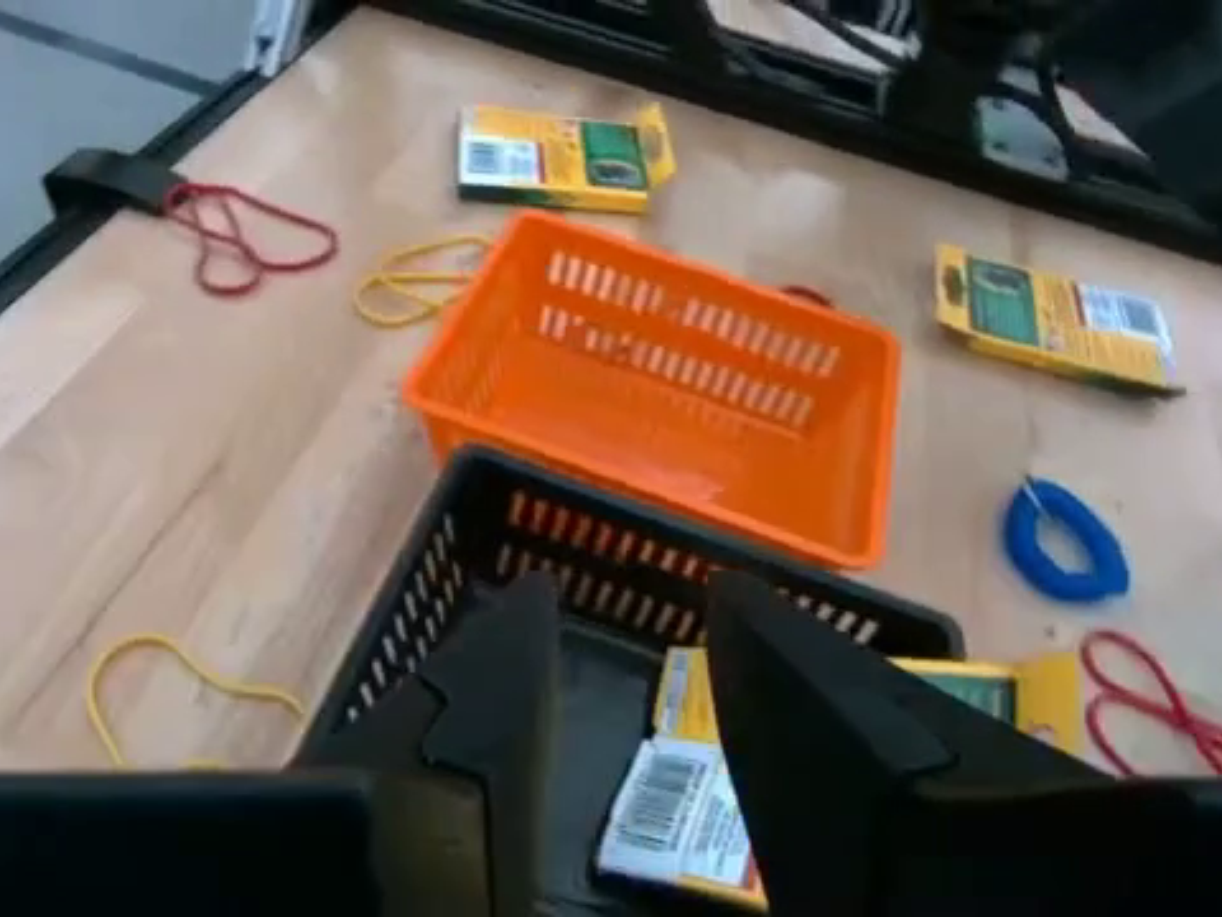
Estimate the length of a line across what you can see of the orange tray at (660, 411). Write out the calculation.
True size ≈ 15.4 cm
Opposite edges: (441, 322), (893, 447)
Apparent size = sqrt((893 - 441)^2 + (447 - 322)^2) = 469 px
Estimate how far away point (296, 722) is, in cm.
24.4
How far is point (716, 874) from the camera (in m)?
0.200
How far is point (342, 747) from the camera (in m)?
0.061
